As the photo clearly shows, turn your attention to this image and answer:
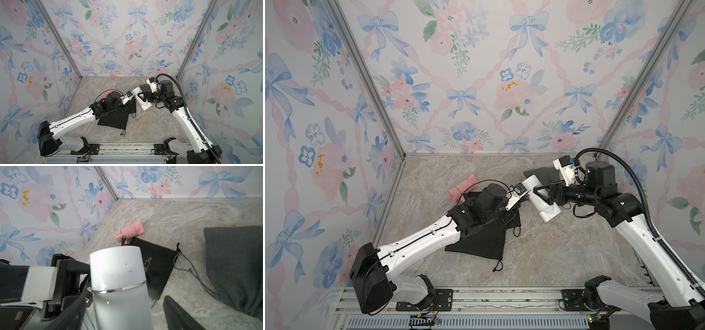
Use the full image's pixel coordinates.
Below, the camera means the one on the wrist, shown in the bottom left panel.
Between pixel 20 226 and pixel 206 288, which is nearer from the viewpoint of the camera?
pixel 206 288

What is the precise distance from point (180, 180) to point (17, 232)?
2.951ft

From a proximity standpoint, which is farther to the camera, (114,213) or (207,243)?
(114,213)

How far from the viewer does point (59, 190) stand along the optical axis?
0.593 m

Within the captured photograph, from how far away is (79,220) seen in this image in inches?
28.68

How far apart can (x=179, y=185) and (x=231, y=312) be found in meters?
0.488

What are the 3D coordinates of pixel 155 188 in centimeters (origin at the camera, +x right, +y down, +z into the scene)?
(17.5, -32.3, 53.1)

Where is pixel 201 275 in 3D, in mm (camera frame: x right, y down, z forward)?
(271, 92, 328)

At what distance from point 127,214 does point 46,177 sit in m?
0.520

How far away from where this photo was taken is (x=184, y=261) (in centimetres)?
37.3

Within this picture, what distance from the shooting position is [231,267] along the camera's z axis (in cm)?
25.6

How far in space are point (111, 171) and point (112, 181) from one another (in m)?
0.070

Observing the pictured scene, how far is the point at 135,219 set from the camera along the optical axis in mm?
623

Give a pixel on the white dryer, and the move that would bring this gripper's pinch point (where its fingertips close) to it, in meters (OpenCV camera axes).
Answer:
(116,268), offset (-0.009, -0.034, -0.011)

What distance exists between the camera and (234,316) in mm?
256

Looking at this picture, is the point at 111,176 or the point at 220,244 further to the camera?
the point at 111,176

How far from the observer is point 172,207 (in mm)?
521

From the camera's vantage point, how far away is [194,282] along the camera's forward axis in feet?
1.081
